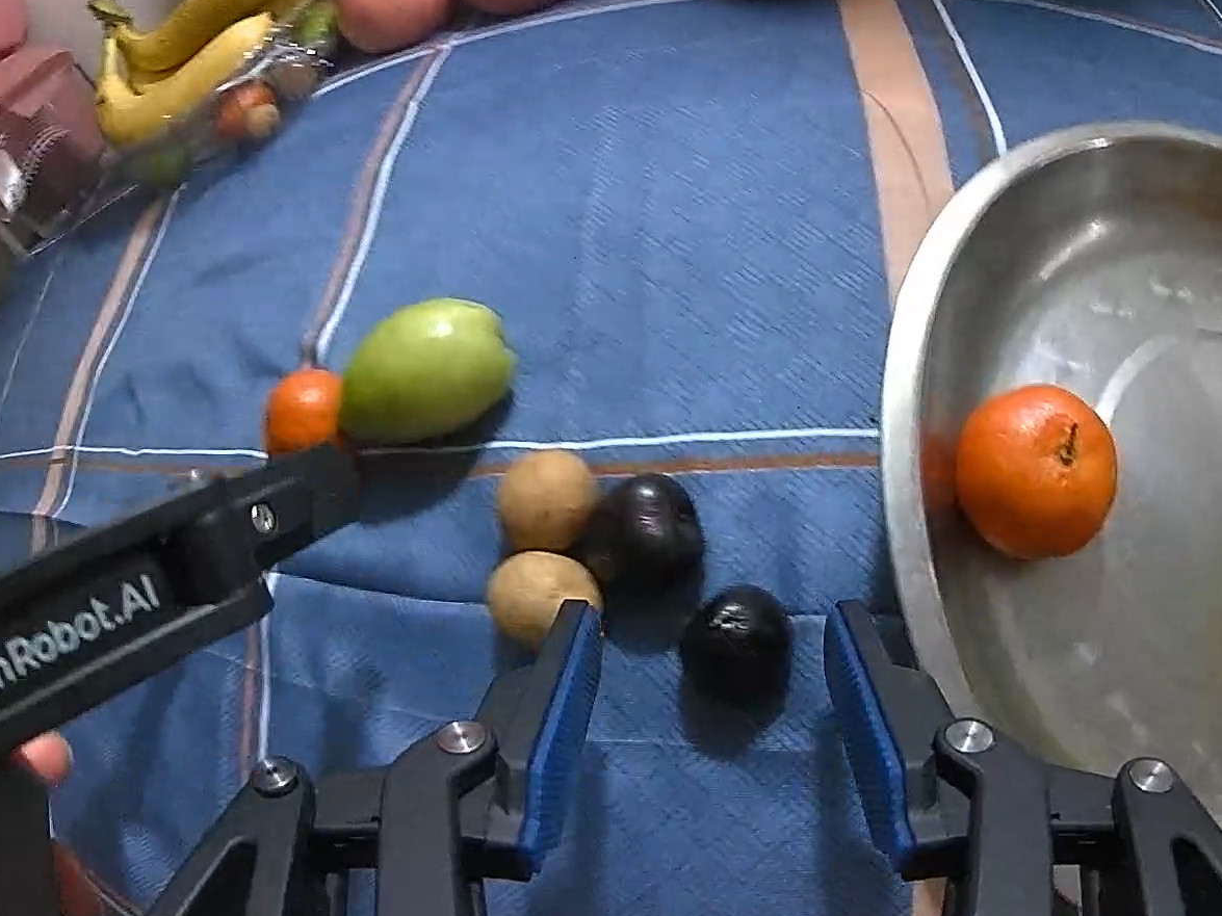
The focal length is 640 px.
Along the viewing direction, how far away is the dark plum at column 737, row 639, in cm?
I'd say 12.9 centimetres.
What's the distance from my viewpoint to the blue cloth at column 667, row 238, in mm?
Close to 187 millimetres.
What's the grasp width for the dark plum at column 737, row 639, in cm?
About 2.4 centimetres across.
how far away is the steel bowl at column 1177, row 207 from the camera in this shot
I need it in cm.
It's about 15.5 centimetres away.
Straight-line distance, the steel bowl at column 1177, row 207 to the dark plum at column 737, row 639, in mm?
It comes to 192 millimetres.
